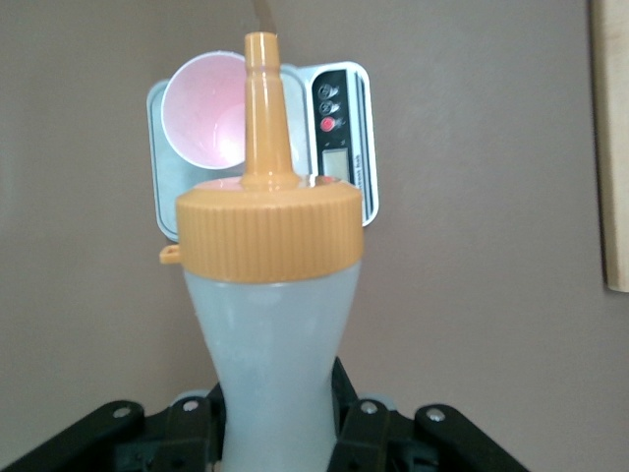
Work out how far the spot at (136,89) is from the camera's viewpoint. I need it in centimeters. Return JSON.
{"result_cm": 37.5}
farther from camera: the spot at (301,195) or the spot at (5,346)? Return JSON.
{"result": "spot at (5,346)"}
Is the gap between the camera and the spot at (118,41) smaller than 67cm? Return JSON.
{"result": true}
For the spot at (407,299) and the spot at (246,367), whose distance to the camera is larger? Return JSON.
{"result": "spot at (407,299)"}
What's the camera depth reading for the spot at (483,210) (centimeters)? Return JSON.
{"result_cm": 35.0}
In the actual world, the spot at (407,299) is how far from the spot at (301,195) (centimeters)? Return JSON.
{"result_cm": 29.3}
